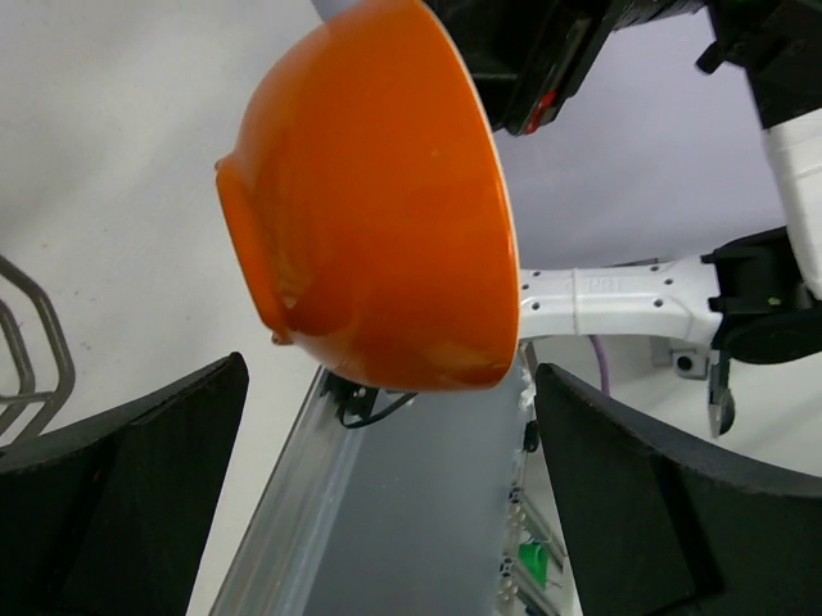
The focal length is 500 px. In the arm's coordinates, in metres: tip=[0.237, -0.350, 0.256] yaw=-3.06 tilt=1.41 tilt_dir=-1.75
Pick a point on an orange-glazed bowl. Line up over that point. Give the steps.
Orange-glazed bowl: pixel (361, 185)
Where the gripper would land: (17, 427)
Gap right in the picture ≈ -0.052 m, ignoring height (the point only appears right of the landing spot because of the viewpoint)
Gap up in the picture ≈ 0.023 m
Picture right, in the arm's axes = (cos(yaw), sin(yaw)) = (cos(-3.06), sin(-3.06)) = (-0.997, -0.082)
Picture up, in the arm's axes = (-sin(yaw), cos(yaw)) = (0.082, -0.997)
Move = gap right · picture right + gap up · picture up = -0.052 · (-0.997, -0.082) + 0.023 · (0.082, -0.997) = (0.054, -0.019) m
Target = tip + move = (0.237, -0.350) + (0.054, -0.019) = (0.291, -0.369) m
Distance to move = √(0.054² + (-0.019)²) = 0.057 m
Lined up before the move (within 0.02 m)? 0.057 ≥ 0.02, so no
